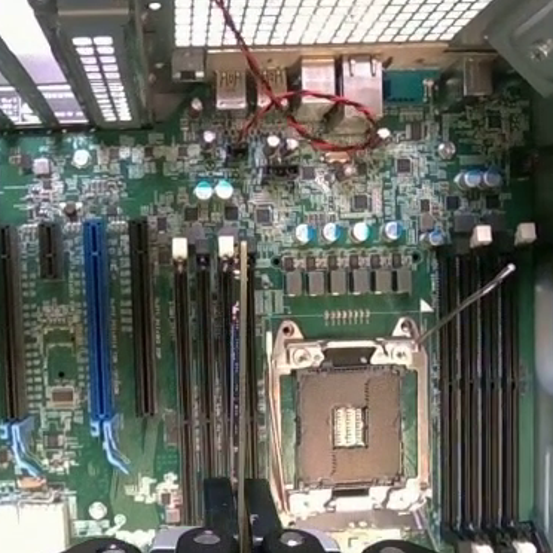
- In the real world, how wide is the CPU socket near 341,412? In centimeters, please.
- 7.7 cm
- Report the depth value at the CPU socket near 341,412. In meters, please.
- 0.278 m
